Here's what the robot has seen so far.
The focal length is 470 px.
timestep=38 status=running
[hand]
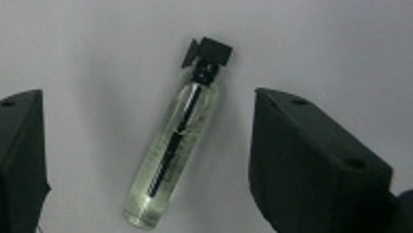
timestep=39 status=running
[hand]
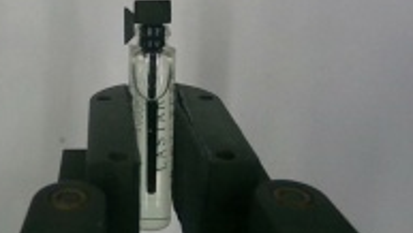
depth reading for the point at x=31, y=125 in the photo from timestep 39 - 15.5 cm
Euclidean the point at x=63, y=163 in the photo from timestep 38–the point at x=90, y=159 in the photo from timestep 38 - 0.8 cm
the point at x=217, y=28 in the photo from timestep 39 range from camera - 15.8 cm
